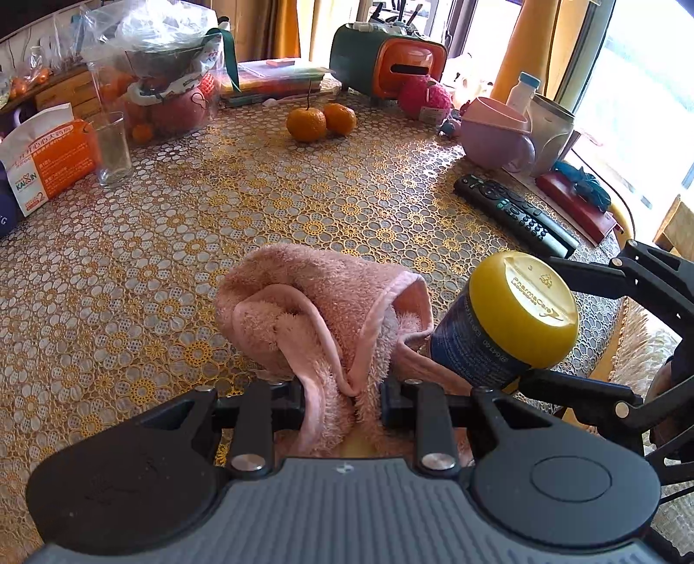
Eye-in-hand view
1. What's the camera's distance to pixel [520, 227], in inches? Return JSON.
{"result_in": 12.9}
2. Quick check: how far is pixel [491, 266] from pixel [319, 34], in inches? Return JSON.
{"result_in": 64.3}
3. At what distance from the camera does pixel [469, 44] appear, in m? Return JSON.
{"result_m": 2.048}
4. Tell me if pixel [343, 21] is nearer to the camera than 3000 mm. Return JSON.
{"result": true}
